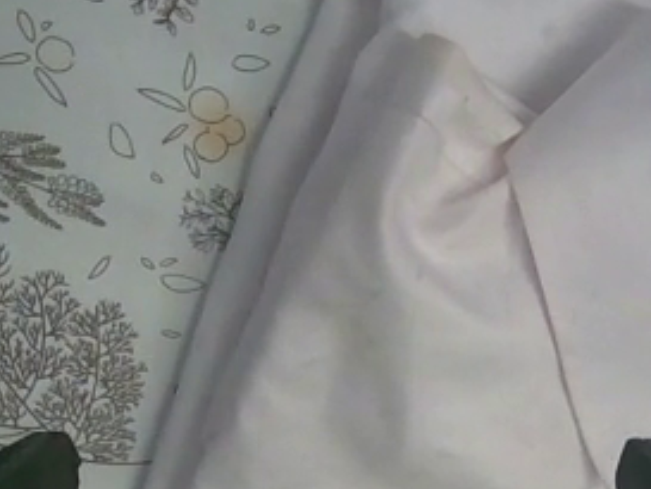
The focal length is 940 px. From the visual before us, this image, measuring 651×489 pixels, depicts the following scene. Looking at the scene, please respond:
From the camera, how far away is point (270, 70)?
0.235 metres

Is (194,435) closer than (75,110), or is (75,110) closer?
(75,110)

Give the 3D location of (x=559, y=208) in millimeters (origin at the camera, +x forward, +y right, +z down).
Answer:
(217, 54, -8)

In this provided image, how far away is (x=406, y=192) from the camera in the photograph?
20.4cm

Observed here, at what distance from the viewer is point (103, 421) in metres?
0.246

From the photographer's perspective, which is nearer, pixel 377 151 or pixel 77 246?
pixel 377 151

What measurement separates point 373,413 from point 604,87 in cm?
9.4

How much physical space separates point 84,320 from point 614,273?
0.432ft

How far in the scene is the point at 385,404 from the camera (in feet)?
0.725

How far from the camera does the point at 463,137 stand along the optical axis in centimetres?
20.9

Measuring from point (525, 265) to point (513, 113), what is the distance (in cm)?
3.5

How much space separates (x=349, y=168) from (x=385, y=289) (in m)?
0.029

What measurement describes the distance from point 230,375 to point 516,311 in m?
0.073

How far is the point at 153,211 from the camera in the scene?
23.6 centimetres

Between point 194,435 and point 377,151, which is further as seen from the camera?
point 194,435

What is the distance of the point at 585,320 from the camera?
227mm

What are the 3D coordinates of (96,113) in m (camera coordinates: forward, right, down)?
(0.226, -0.054, -0.030)

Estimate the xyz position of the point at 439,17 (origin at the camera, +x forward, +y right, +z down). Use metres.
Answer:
(0.226, 0.027, -0.053)

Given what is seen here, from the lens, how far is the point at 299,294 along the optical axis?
8.58 inches

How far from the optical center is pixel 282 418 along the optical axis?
22.5 centimetres

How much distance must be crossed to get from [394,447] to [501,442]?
0.090 ft
